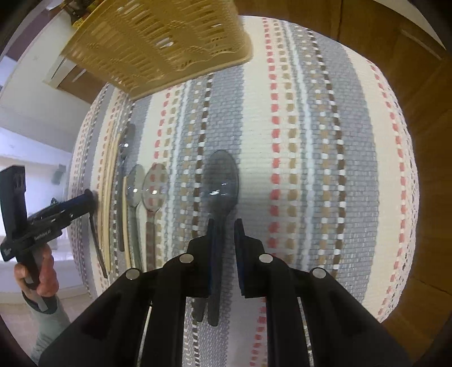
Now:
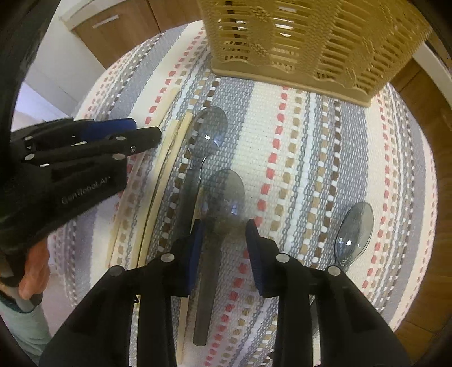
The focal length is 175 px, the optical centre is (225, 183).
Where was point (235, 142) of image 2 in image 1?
[139, 142]
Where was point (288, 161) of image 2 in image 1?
[166, 142]
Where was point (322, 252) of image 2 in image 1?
[200, 206]
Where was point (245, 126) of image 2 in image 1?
[144, 129]
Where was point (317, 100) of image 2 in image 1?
[192, 84]
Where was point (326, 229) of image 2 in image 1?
[199, 185]
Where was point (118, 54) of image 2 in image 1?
hidden
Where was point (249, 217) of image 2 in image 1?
[147, 188]
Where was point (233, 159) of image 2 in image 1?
[138, 154]
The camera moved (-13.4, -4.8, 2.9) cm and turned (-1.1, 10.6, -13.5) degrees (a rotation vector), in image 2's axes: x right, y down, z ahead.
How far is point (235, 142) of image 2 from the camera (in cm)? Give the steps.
In image 1: (139, 142)
Lens distortion: too large to triangulate
Estimated depth ≈ 14.3 cm
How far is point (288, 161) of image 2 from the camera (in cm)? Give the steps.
In image 1: (166, 142)
Lens distortion: small
Corrected for the turn = (166, 142) rotated by (1.1, -10.6, 13.5) degrees = (140, 117)
Parallax in x = 140 - 288 = -148 px
Pixels from centre = 140 - 225 = -85 px
Depth = (focal length * move right - pixels from centre * move ahead) / parallax = (175 * (-13.4) - (-85) * 2.9) / (-148) = (-2345 - (-246.5)) / (-148) = -2098.5 / (-148) = 14.2 cm
